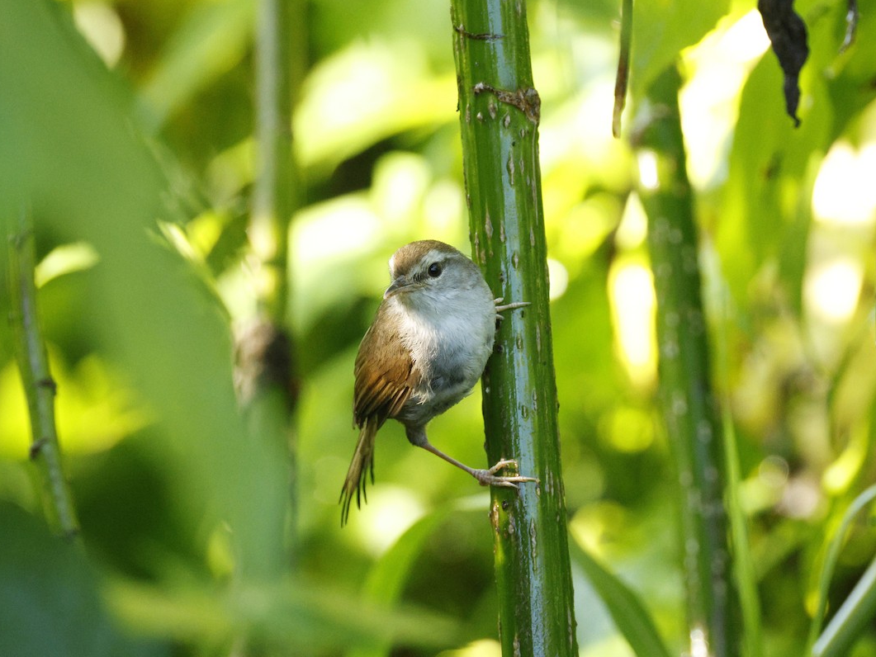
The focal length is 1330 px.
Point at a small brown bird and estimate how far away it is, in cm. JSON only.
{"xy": [422, 355], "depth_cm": 46.3}
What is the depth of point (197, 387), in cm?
19.8
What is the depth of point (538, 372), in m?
0.333
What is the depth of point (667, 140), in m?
0.427
